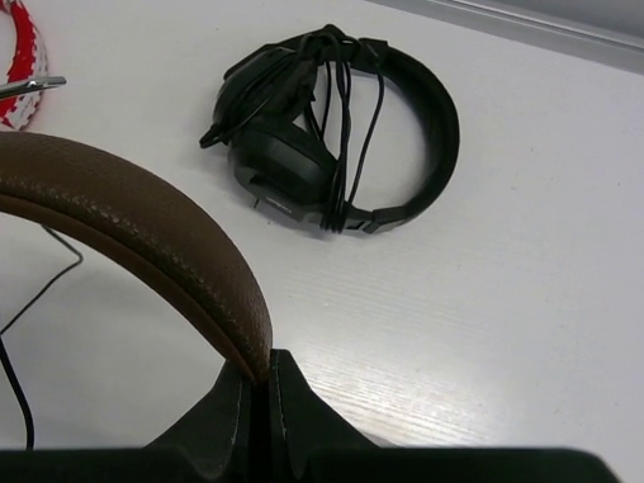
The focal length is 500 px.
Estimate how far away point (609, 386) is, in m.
0.399
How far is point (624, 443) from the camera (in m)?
0.392
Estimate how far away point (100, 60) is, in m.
0.437
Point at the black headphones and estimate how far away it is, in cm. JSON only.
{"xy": [282, 161], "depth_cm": 34.6}
